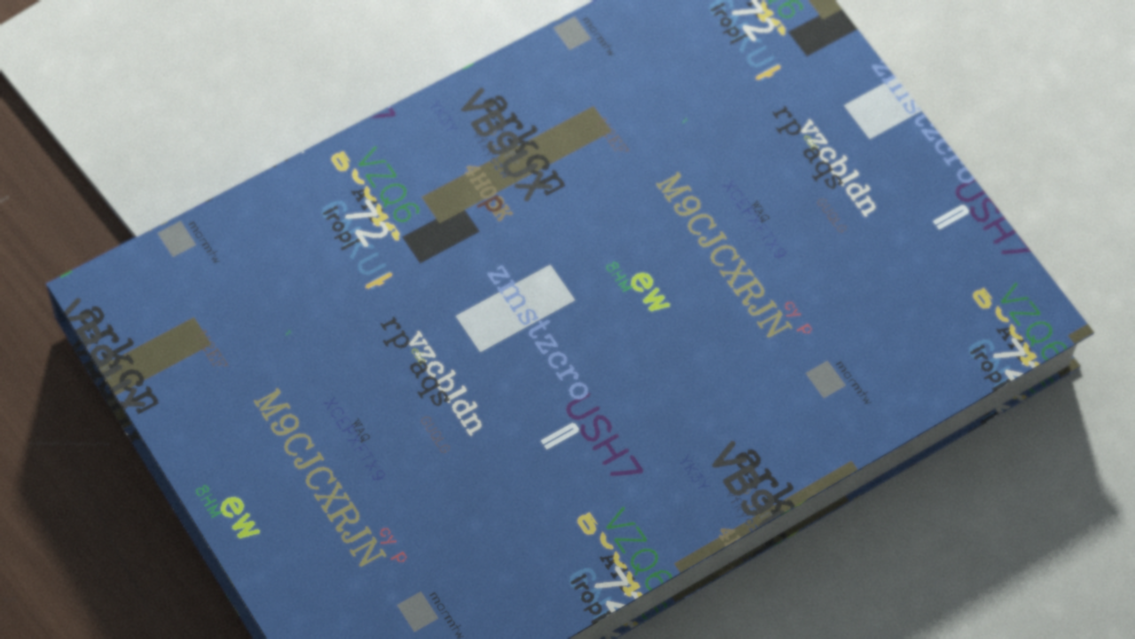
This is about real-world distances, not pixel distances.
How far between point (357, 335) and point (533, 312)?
3.6cm

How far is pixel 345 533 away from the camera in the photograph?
2.018 feet

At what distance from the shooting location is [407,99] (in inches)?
26.01

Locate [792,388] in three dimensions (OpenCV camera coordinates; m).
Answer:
(0.046, 0.014, 0.633)

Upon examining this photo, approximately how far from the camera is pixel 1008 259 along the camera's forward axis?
2.124 ft

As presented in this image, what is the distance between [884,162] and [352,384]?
12.3 centimetres

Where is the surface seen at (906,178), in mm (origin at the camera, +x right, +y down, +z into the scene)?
(71, -30, 656)

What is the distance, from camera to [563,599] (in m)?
0.610

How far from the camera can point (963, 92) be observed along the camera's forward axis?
685 mm

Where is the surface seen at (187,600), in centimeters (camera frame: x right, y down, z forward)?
(-7.7, 5.7, 62.8)

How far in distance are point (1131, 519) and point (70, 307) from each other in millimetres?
222

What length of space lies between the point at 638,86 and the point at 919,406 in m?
0.093

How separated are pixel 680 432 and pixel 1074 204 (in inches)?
4.30

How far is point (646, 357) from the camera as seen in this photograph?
635mm

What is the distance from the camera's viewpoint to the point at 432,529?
616 mm

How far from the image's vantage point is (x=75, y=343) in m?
0.650

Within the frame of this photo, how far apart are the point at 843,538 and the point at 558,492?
0.201 ft

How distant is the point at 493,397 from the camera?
2.066ft
